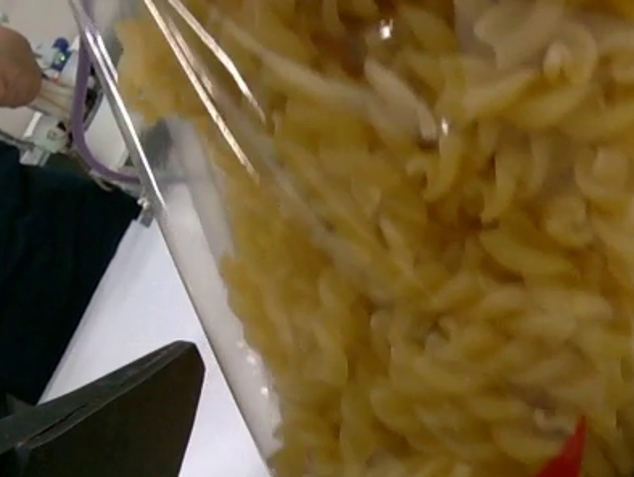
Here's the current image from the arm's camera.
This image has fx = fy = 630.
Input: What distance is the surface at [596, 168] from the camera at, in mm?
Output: 65 mm
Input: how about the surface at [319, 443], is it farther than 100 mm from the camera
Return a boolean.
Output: False
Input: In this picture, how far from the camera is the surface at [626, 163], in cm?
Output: 6.5 cm
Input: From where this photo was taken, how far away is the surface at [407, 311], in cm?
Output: 7.3 cm
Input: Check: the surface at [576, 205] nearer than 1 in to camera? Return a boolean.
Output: False
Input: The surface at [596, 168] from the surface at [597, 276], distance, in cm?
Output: 1.3 cm
